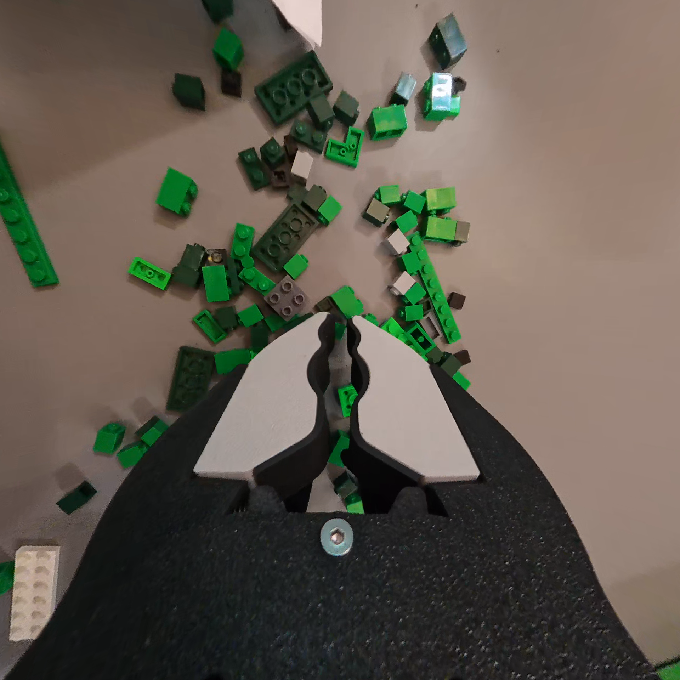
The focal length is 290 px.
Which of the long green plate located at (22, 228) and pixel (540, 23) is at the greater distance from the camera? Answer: pixel (540, 23)
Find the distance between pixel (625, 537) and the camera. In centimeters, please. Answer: approximately 21.5 cm
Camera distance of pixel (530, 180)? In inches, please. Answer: approximately 6.3 in
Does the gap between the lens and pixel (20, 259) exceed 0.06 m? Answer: yep
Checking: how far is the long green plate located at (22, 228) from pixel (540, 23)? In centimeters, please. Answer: approximately 26.4 cm
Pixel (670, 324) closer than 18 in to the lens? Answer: yep
